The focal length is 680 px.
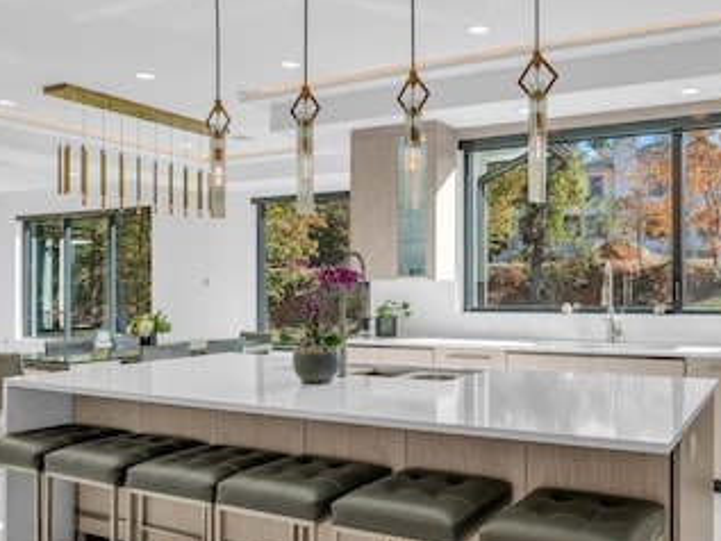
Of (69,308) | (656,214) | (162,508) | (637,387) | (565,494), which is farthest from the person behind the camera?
(69,308)

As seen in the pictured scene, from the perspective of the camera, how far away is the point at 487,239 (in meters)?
5.57

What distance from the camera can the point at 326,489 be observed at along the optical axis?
89.0 inches

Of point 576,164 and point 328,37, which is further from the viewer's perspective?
point 576,164

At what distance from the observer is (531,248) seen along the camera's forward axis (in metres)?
5.30

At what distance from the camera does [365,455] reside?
2.67m

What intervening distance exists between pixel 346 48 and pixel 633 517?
11.2 feet

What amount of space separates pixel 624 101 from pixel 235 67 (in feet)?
8.60

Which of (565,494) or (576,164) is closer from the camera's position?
(565,494)

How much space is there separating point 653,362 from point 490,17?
2224 millimetres

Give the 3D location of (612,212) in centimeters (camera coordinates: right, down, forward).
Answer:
(191, -44, 491)

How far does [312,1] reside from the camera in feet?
12.2

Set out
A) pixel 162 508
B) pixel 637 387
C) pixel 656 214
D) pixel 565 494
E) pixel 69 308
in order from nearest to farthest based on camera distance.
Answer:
pixel 565 494
pixel 637 387
pixel 162 508
pixel 656 214
pixel 69 308

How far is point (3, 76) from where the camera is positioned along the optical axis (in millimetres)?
5430

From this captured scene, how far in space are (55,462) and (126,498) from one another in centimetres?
64

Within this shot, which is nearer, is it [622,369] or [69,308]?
[622,369]

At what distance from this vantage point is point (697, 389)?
95.9 inches

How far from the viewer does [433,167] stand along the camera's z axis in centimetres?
514

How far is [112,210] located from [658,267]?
26.4 ft

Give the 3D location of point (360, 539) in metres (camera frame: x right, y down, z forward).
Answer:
(0.02, 1.06, 2.72)

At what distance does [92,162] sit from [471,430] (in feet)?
24.5

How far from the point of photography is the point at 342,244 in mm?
7859

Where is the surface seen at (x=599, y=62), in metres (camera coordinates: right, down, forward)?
(1.50, -1.31, 4.12)
